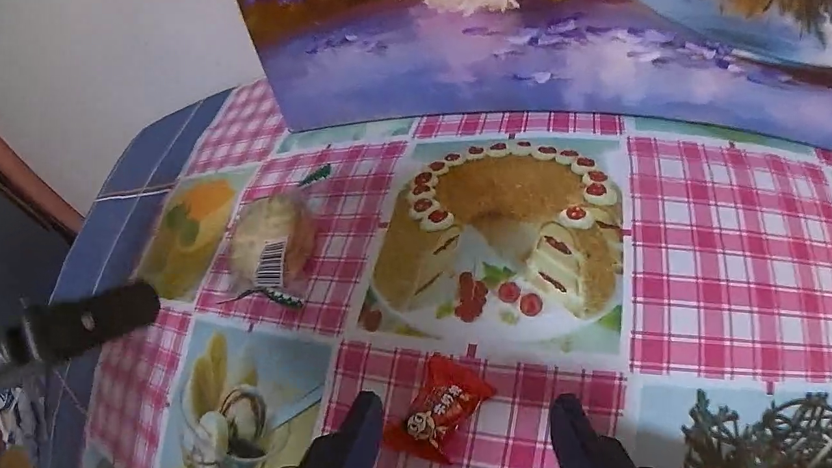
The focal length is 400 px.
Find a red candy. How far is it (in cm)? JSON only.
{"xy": [440, 409], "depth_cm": 13.9}
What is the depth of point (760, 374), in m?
0.123
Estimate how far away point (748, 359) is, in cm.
12.7
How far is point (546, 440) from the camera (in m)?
0.138
